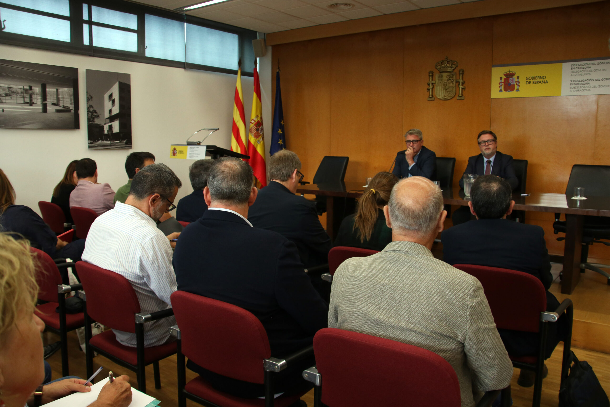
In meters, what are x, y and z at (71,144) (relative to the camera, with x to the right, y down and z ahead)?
(-2.74, -0.69, 5.32)

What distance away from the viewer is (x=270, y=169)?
9.59ft

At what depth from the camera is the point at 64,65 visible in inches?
204

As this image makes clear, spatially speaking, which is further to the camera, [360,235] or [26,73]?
[26,73]

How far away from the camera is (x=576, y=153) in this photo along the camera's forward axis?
5148 millimetres

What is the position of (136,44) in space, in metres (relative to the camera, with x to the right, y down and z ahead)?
(-2.20, -2.07, 5.90)

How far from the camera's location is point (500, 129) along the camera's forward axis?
18.3 ft

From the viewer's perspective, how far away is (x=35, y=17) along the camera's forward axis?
4.94m

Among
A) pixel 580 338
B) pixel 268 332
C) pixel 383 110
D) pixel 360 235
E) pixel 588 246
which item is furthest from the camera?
pixel 383 110

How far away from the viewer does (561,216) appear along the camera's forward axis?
5.20 metres

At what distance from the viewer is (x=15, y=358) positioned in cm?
84

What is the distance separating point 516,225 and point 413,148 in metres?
3.45

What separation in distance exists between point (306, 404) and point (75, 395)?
114cm

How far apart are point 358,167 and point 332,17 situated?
2.11 m

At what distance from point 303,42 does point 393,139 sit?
217 centimetres

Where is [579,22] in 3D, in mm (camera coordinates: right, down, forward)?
(3023, -1993, 4984)

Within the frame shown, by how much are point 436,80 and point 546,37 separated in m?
1.32

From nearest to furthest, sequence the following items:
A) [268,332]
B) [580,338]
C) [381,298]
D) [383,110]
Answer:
[381,298]
[268,332]
[580,338]
[383,110]

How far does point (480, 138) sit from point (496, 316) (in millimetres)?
3393

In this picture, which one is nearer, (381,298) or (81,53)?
(381,298)

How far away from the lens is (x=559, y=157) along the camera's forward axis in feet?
17.2

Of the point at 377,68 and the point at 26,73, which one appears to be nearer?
the point at 26,73

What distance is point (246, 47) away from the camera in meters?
7.27
